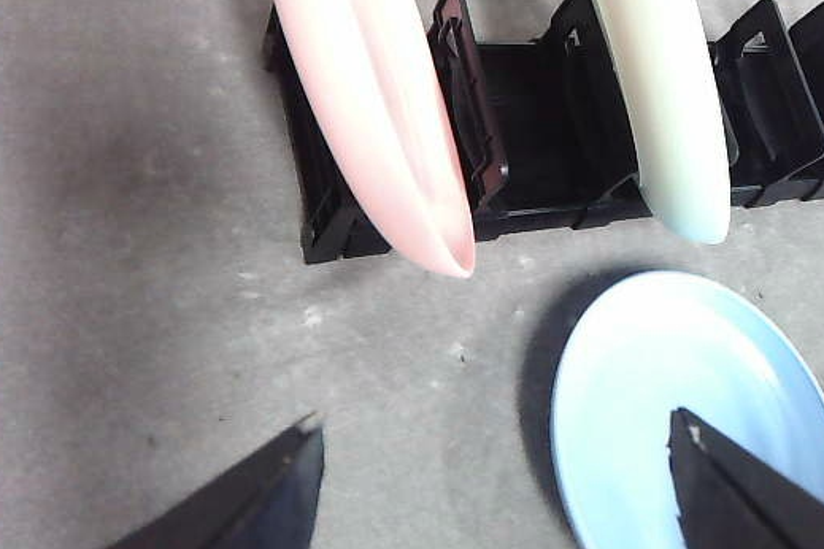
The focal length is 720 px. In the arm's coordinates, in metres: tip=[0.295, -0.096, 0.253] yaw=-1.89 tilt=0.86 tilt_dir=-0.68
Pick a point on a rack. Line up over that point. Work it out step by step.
Rack: pixel (537, 110)
Spot straight below the gripper: (305, 535)
Gap right in the picture ≈ 0.106 m
Gap up in the picture ≈ 0.235 m
Picture right, in the arm's axes = (cos(yaw), sin(yaw)) = (cos(-1.89), sin(-1.89)) = (-0.314, -0.949)
Picture up, in the arm's axes = (-sin(yaw), cos(yaw)) = (0.949, -0.314)
Move = gap right * picture right + gap up * picture up = 0.106 * (-0.314, -0.949) + 0.235 * (0.949, -0.314) = (0.190, -0.174) m
New position = tip + move = (0.295, -0.096) + (0.190, -0.174) = (0.485, -0.270) m
Length of the move = sqrt(0.190^2 + (-0.174)^2) = 0.258 m
Lined up to begin with (within 0.02 m)? 0.258 >= 0.02, so no
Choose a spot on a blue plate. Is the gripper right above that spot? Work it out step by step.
Blue plate: pixel (670, 340)
Spot straight below the gripper: (305, 535)
Gap right in the picture ≈ 0.200 m
Gap up in the picture ≈ 0.112 m
Picture right, in the arm's axes = (cos(yaw), sin(yaw)) = (cos(-1.89), sin(-1.89)) = (-0.314, -0.949)
Picture up, in the arm's axes = (-sin(yaw), cos(yaw)) = (0.949, -0.314)
Move = gap right * picture right + gap up * picture up = 0.200 * (-0.314, -0.949) + 0.112 * (0.949, -0.314) = (0.043, -0.225) m
New position = tip + move = (0.295, -0.096) + (0.043, -0.225) = (0.338, -0.321) m
Length of the move = sqrt(0.043^2 + (-0.225)^2) = 0.229 m
Lined up (within 0.02 m)? 0.229 >= 0.02, so no
